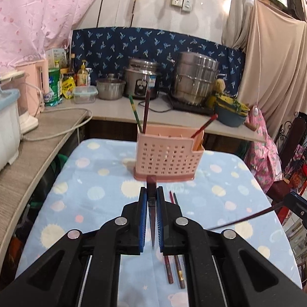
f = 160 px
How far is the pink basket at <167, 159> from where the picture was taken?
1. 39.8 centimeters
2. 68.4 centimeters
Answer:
1
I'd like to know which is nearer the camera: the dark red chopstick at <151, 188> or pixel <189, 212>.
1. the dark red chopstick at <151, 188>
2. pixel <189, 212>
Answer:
1
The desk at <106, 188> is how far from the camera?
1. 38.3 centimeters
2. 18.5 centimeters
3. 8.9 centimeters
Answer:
1
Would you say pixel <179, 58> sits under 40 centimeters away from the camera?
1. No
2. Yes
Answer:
1
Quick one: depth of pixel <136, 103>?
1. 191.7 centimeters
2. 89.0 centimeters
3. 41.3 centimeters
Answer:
2
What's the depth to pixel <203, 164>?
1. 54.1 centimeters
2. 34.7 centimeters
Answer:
1
